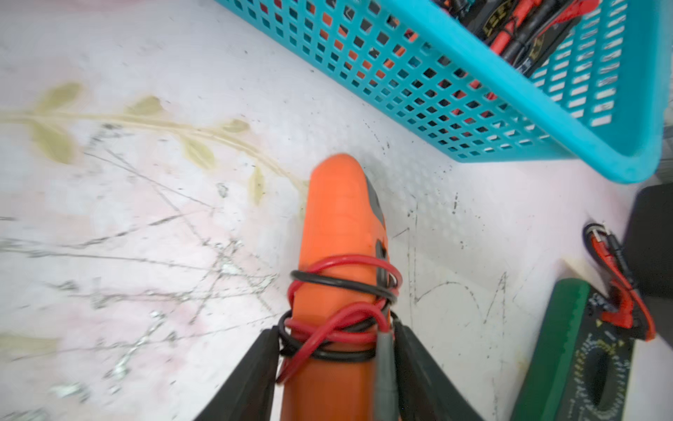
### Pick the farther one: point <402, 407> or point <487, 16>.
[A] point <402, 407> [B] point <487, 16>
[B]

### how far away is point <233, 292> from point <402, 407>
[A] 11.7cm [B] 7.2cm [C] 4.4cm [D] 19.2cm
[A]

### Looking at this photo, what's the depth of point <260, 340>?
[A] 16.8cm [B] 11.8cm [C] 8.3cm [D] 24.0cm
[C]

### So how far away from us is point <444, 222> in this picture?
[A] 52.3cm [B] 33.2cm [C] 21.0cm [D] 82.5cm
[C]

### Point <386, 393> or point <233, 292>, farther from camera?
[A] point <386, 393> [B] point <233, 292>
[B]

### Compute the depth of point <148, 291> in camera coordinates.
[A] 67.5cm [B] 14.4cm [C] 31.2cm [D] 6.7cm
[B]

